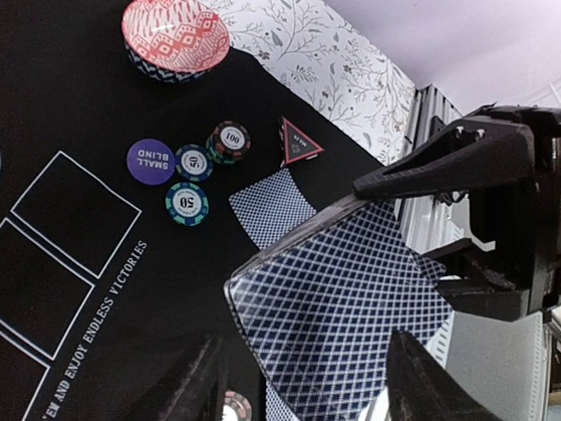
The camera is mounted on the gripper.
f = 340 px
<question>Along the tool's pointing axis, how far past the tip is the purple disc at (150,159)?</question>
<answer>20.9 centimetres</answer>
<question>Compute the left/right, up/down and forward/back components of the move to the red patterned bowl at (176,38), in the hand frame.</question>
<answer>15.2 centimetres left / 7.8 centimetres up / 32.5 centimetres forward</answer>
<question>Sideways move to line up with the purple disc at (150,159), please.</question>
<answer>14.5 centimetres left</answer>
